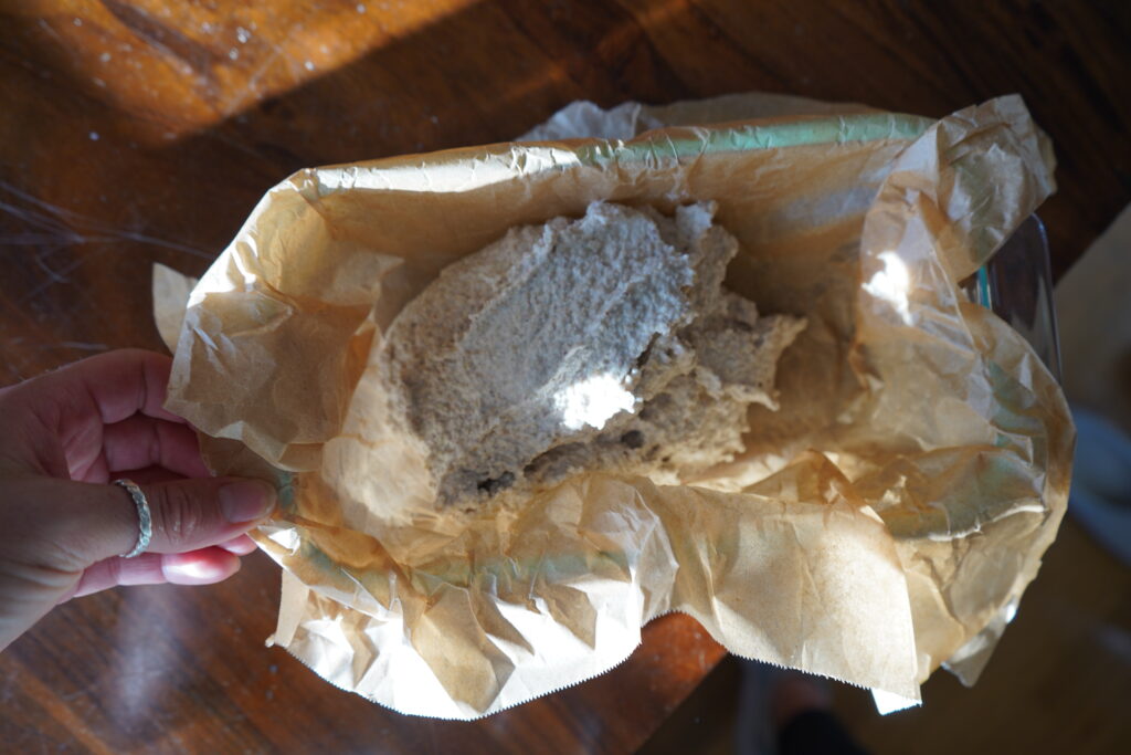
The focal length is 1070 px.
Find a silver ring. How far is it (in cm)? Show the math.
Pixel: (141, 516)
Endpoints: (133, 480), (144, 552)
Span in pixels = sqrt((144 - 133)^2 + (552 - 480)^2) = 73 px
Actual span: about 1.9 cm
Distance from the camera = focal length * actual span / span in pixels = 1070 * 1.9 / 73 = 27.8 cm
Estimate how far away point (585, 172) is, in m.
0.32
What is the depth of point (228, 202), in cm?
35.6
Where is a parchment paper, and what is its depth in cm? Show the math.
Pixel: (603, 557)
Endpoints: (169, 408), (1050, 380)
Span in pixels = sqrt((1050 - 169)^2 + (408 - 380)^2) = 881 px
Actual span: about 26.2 cm
Distance from the camera = focal length * actual span / span in pixels = 1070 * 26.2 / 881 = 31.8 cm
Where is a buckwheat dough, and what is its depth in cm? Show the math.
Pixel: (581, 355)
Endpoints: (391, 395), (802, 321)
Span in pixels = sqrt((802 - 391)^2 + (395 - 321)^2) = 418 px
Actual span: about 13.4 cm
Distance from the camera = focal length * actual span / span in pixels = 1070 * 13.4 / 418 = 34.3 cm
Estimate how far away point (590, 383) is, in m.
0.34
